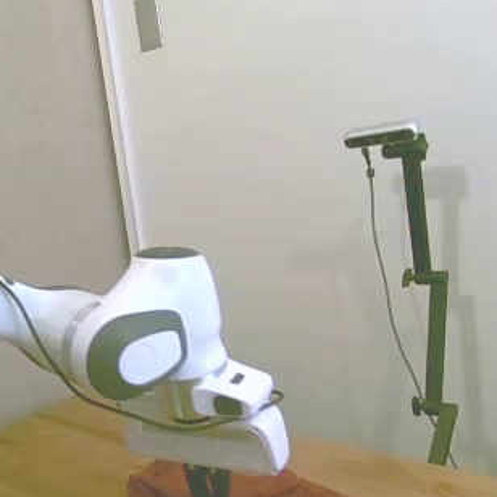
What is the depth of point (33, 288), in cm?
67.4
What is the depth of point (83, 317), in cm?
62.1
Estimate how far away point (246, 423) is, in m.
0.672
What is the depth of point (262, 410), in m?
0.678
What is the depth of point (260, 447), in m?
0.686
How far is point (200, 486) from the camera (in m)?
0.759
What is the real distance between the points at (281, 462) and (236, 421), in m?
0.065
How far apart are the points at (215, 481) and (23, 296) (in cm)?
30.4
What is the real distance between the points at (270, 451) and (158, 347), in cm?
17.3
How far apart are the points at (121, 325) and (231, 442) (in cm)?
20.1
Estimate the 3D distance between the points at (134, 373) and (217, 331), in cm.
11.2
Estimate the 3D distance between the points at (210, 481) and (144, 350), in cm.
22.6
